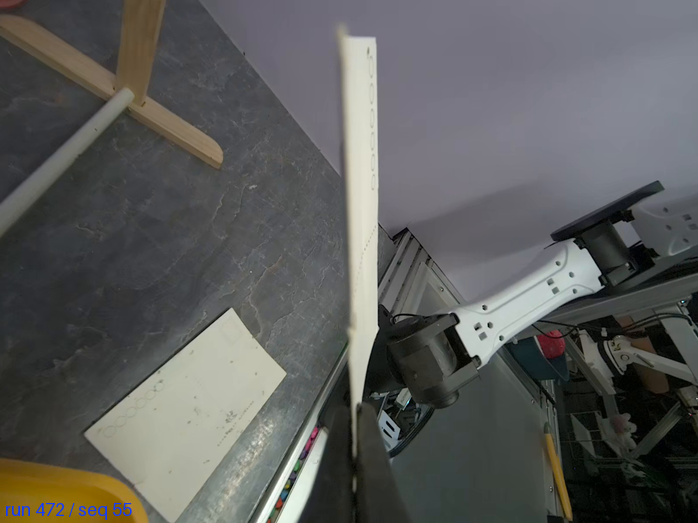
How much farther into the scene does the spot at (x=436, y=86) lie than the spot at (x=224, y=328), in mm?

152

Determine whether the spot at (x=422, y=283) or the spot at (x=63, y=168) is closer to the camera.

spot at (x=63, y=168)

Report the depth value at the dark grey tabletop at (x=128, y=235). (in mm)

284

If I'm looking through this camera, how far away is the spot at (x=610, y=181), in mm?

449

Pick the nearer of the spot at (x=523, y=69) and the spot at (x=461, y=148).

spot at (x=523, y=69)

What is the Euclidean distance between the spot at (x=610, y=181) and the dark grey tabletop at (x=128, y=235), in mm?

640

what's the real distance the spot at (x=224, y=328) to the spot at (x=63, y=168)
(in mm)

194

